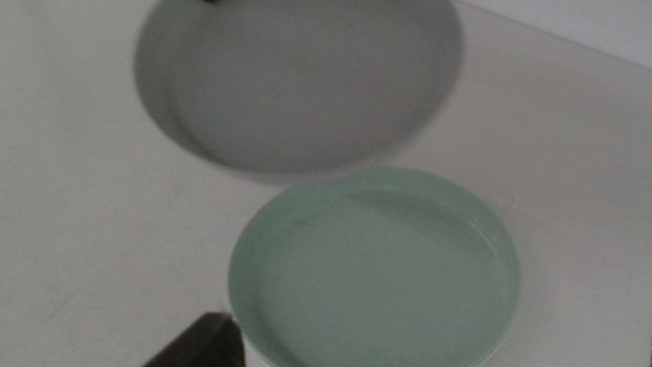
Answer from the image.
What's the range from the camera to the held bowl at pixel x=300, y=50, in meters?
about 0.471 m

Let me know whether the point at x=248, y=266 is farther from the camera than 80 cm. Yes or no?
no

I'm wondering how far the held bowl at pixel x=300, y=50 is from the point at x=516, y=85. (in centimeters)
about 26.7 cm

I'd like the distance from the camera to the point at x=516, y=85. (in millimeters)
about 671 mm

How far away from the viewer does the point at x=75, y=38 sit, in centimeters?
about 75.6 cm

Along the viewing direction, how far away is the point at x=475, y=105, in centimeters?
about 65.4 cm

